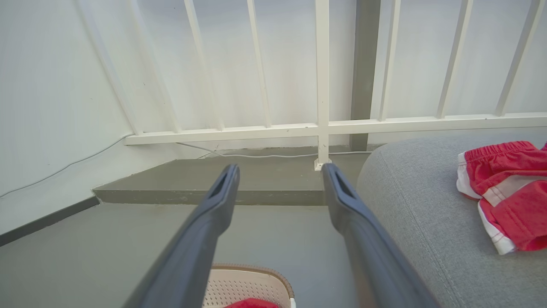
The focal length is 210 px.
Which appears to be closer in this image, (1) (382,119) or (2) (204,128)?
(1) (382,119)

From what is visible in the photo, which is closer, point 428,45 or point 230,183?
point 230,183

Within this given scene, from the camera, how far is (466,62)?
76.8 centimetres

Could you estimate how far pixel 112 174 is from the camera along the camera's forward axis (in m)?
0.931

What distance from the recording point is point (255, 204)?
31.50 inches

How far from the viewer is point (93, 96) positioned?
30.92 inches

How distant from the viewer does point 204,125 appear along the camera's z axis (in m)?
1.106

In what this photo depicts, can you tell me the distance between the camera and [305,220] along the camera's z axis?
28.07 inches

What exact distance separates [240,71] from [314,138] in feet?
1.525

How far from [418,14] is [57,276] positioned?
5.041 feet

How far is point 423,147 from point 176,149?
1026 millimetres

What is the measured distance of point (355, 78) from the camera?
0.829m

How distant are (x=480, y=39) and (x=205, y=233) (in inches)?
44.09

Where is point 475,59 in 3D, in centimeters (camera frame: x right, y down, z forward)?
(77.8, -36.4, 75.6)

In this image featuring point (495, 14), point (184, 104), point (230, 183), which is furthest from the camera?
point (184, 104)

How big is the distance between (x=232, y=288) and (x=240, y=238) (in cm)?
21.3

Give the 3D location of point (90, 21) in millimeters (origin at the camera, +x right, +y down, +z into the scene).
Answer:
(-631, -461, 684)

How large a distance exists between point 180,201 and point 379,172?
75.7 cm

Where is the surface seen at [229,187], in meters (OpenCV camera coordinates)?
(-0.019, 0.015, 0.091)

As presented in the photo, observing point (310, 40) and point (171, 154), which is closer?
point (310, 40)

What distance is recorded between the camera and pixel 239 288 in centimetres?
47.0

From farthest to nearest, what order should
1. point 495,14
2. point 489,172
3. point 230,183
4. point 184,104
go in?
point 184,104, point 495,14, point 489,172, point 230,183

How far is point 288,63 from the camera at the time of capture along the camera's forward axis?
2.963 feet
